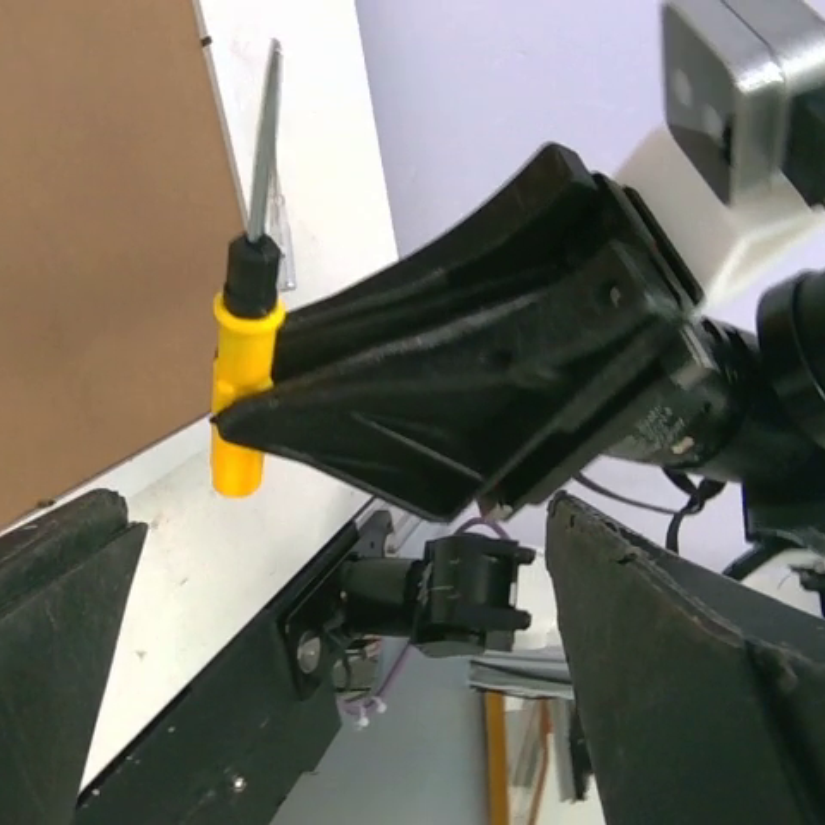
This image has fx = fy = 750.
Question: Depth to the yellow handle @ (244, 334), please. A rough figure will do. Spell it out.
Answer: Twenty centimetres

Question: The yellow handle @ (244, 334) right of the gripper?
Answer: No

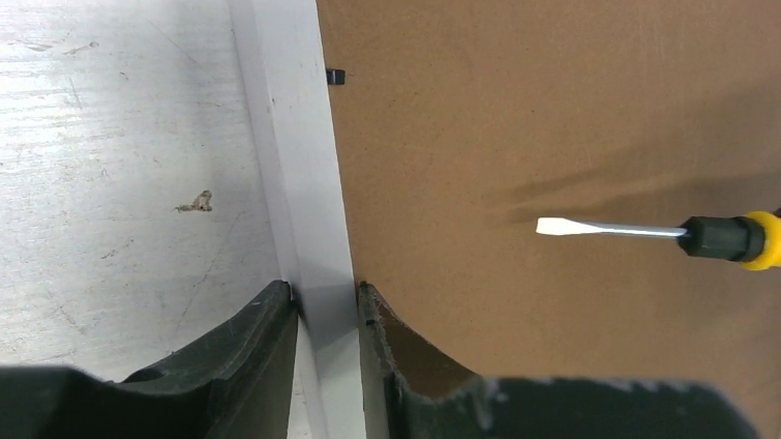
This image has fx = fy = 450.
Question: Depth to the screwdriver @ (740, 239), please. A rough figure will do. Spell it out.
Answer: Fourteen centimetres

Question: The yellow handle @ (767, 260) right of the gripper?
Answer: Yes

